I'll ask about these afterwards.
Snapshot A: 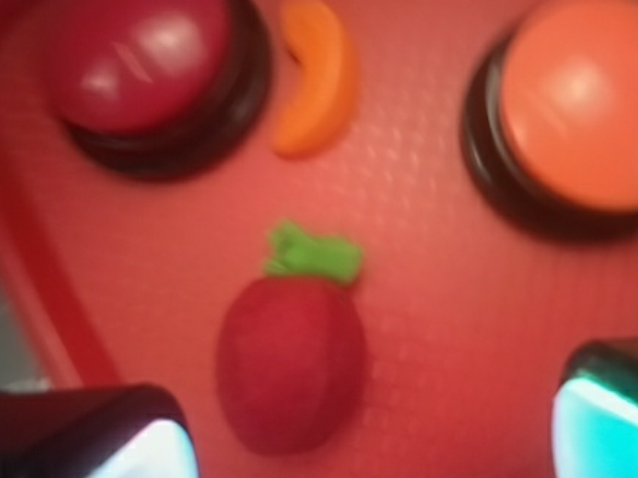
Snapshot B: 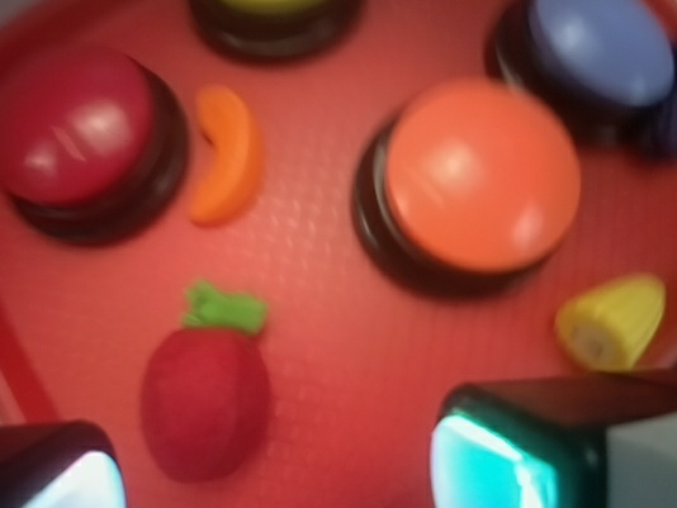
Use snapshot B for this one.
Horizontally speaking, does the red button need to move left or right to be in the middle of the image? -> Left.
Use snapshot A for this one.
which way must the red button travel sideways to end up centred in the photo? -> Left.
